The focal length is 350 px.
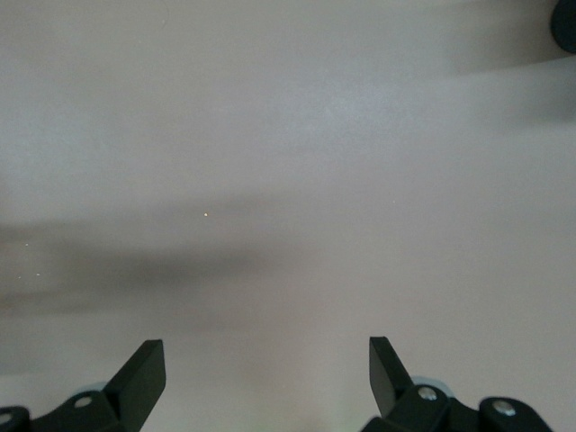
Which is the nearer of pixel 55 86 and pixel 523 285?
pixel 55 86

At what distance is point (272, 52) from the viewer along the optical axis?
0.523 m

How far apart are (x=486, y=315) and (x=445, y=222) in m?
0.187

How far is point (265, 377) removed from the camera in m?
0.631

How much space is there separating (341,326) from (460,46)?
48.7 cm

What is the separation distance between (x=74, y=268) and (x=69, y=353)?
0.164 m

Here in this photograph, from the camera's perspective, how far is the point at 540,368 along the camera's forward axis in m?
0.624

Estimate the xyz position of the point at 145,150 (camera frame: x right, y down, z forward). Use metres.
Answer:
(-0.231, -0.106, 0.553)

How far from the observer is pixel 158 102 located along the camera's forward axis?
0.539m

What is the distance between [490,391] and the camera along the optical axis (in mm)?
634

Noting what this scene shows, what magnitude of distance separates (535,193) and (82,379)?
85.4 centimetres

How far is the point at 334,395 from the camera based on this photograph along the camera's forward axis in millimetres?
637

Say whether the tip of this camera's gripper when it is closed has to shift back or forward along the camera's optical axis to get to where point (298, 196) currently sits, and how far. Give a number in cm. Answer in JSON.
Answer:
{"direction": "forward", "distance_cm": 40.2}

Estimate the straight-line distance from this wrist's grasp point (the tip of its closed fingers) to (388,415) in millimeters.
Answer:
84

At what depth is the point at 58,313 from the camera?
61.0 cm

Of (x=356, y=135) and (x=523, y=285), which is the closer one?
(x=356, y=135)

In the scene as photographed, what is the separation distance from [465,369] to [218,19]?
0.720 m

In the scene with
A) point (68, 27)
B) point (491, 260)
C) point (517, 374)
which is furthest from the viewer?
point (517, 374)

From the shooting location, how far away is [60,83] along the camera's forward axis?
534 mm

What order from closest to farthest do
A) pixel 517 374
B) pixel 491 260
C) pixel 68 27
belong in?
pixel 68 27 → pixel 491 260 → pixel 517 374

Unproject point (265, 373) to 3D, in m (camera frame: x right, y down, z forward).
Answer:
(-0.046, 0.282, 0.629)

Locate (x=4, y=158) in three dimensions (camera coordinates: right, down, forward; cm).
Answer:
(-46.2, -9.5, 55.7)

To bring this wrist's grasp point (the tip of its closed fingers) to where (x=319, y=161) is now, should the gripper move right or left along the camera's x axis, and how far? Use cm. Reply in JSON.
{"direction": "right", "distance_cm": 5.6}

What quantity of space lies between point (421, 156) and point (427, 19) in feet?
0.658

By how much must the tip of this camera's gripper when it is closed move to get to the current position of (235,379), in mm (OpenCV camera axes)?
(-89, 236, 468)

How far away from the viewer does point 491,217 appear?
1.868 feet

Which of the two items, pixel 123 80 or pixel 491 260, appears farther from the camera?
pixel 491 260
